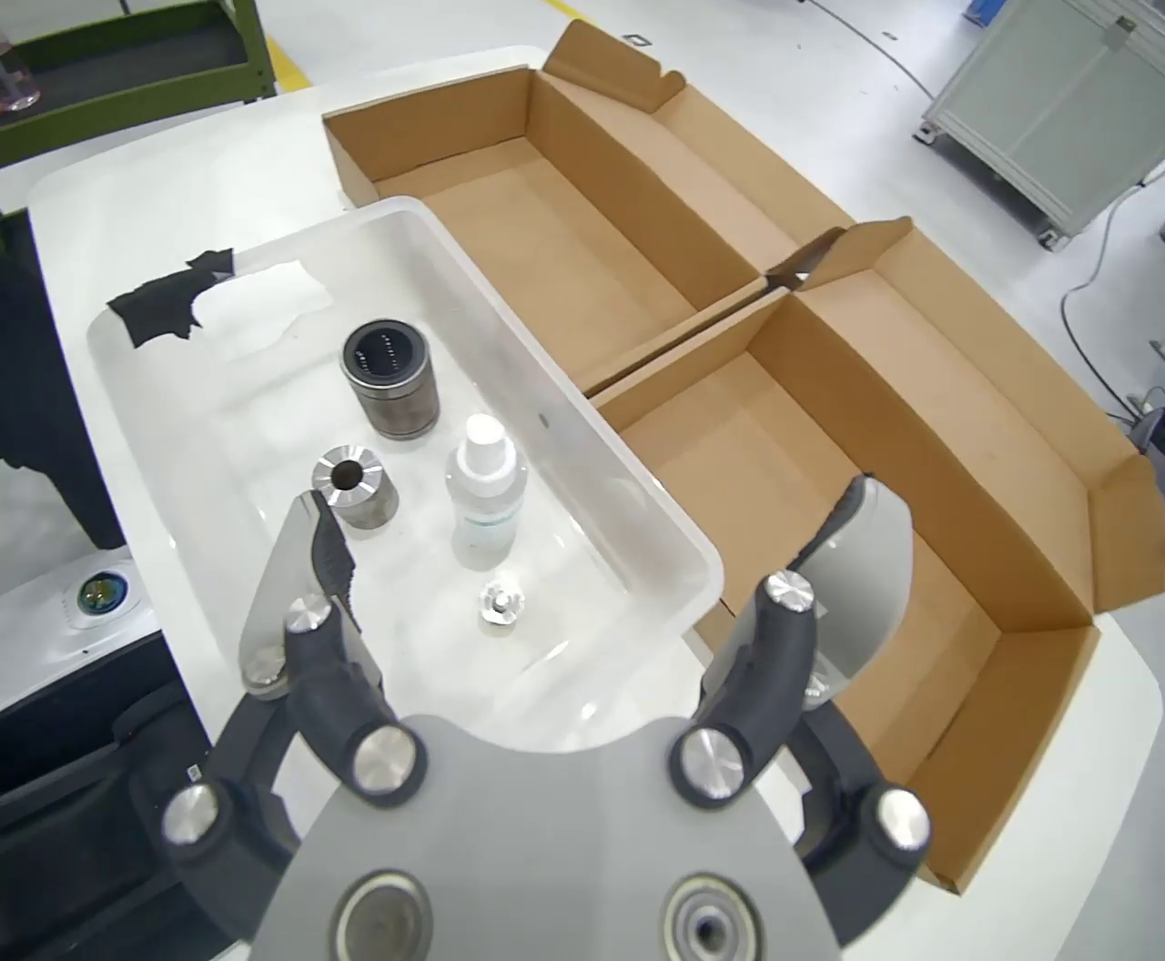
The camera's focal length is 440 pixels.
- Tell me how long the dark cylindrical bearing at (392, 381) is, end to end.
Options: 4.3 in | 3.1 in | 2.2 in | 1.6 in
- 3.1 in
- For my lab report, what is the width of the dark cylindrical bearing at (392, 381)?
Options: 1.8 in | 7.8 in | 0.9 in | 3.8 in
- 1.8 in
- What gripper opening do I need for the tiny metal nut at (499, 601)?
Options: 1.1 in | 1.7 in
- 1.1 in
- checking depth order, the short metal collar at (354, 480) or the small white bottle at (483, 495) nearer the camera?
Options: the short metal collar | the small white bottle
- the small white bottle
